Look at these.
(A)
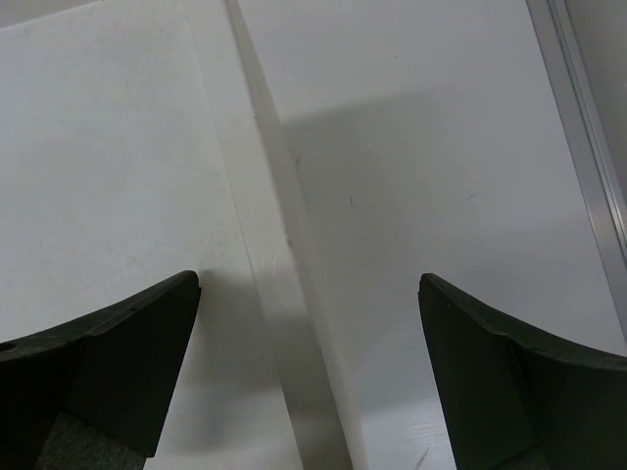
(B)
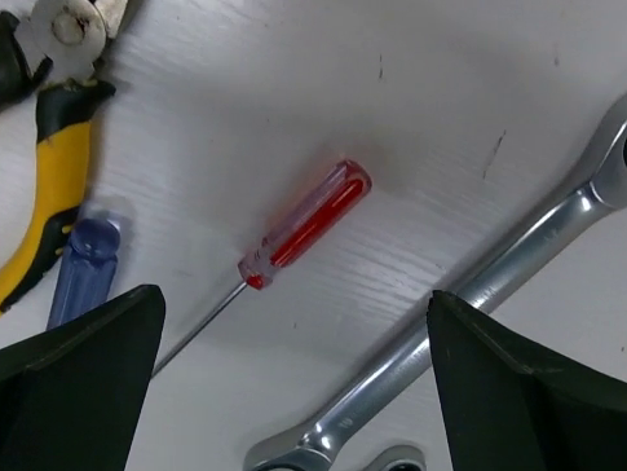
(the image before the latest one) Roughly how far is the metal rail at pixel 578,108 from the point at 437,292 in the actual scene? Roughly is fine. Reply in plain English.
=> Looks like 40 centimeters.
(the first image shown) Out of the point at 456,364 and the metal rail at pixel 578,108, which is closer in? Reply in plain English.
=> It looks like the point at 456,364 is nearer.
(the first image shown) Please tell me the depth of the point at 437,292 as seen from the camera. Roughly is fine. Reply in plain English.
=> About 12 centimeters from the camera.
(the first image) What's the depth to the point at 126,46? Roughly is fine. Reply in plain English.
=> That's 17 centimeters.
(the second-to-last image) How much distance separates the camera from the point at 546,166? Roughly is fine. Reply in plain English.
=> About 40 centimeters.
